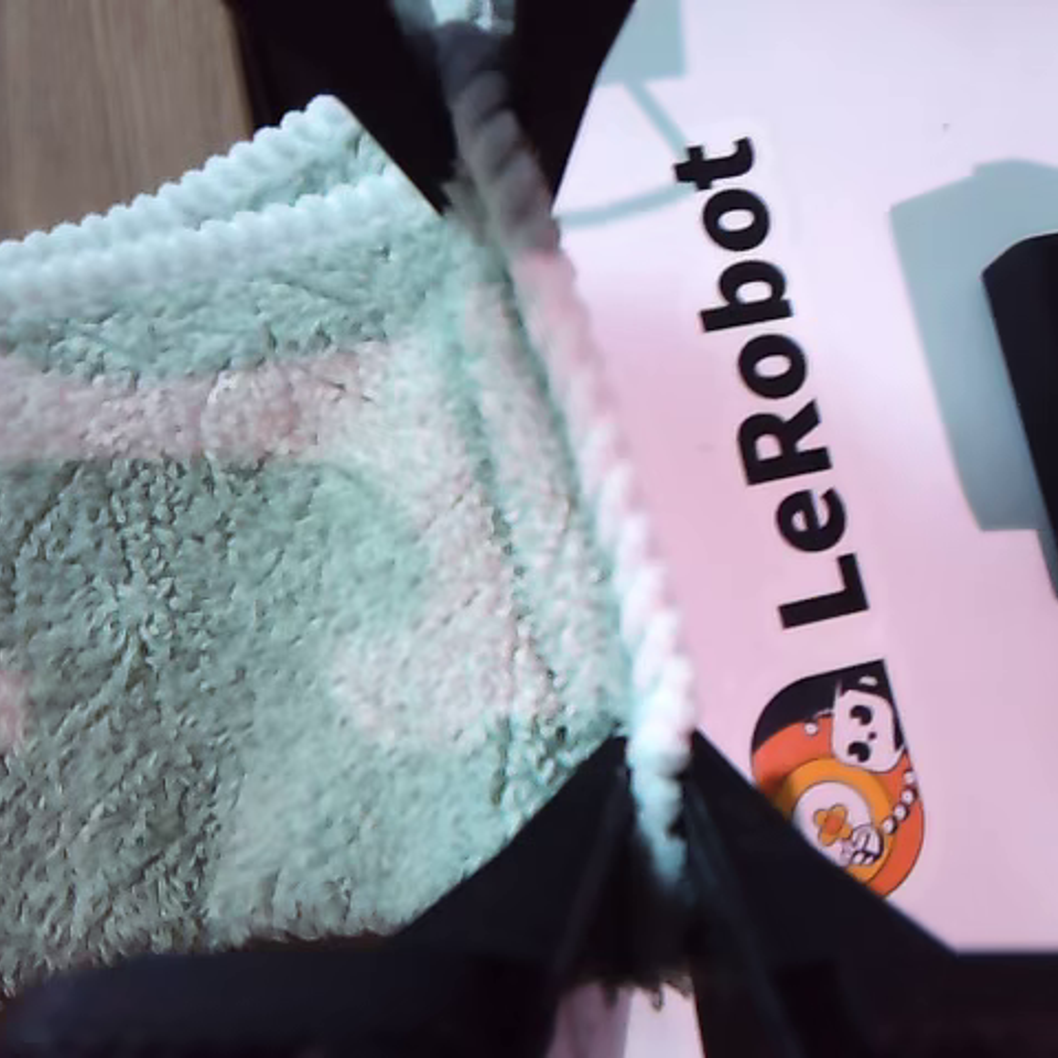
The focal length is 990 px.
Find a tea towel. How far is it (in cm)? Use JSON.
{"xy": [234, 574], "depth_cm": 18.5}
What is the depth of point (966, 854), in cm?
21.4
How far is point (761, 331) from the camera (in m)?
0.22
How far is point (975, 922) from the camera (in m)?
0.21
